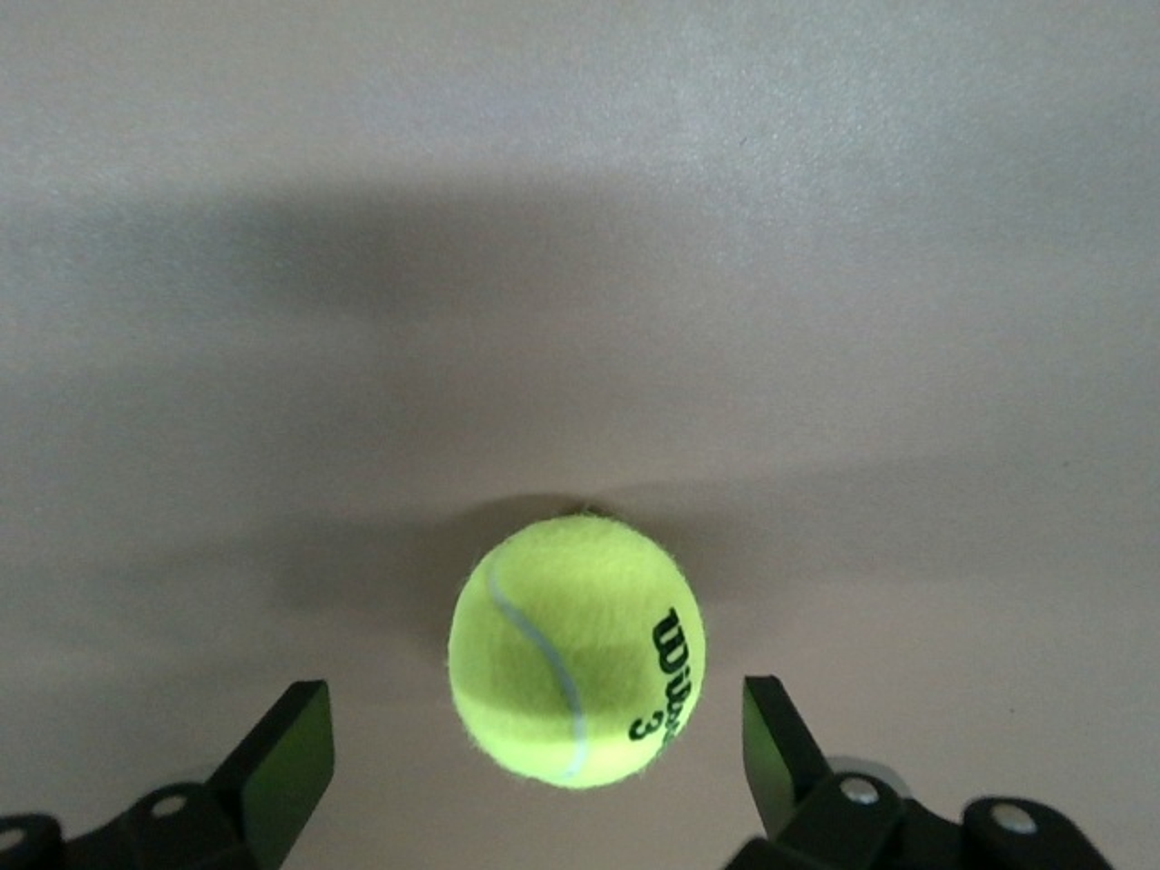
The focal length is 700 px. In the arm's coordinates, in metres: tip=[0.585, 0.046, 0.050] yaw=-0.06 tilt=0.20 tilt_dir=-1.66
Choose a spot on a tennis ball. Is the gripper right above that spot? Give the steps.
Tennis ball: pixel (577, 633)
Where the gripper would land: (538, 693)
Offset right in the picture: about 0.010 m
Offset up in the picture: about 0.017 m
Picture right, in the arm's axes = (cos(yaw), sin(yaw)) = (cos(-0.06), sin(-0.06)) = (0.998, -0.060)
Picture up, in the arm's axes = (-sin(yaw), cos(yaw)) = (0.060, 0.998)
Move = offset right * picture right + offset up * picture up = 0.010 * (0.998, -0.060) + 0.017 * (0.060, 0.998) = (0.011, 0.016) m
Goal = tip + move = (0.585, 0.046) + (0.011, 0.016) = (0.596, 0.062) m
Distance to move = sqrt(0.011^2 + 0.016^2) = 0.019 m
Lined up (within 0.02 m)? 0.019 < 0.02, so yes
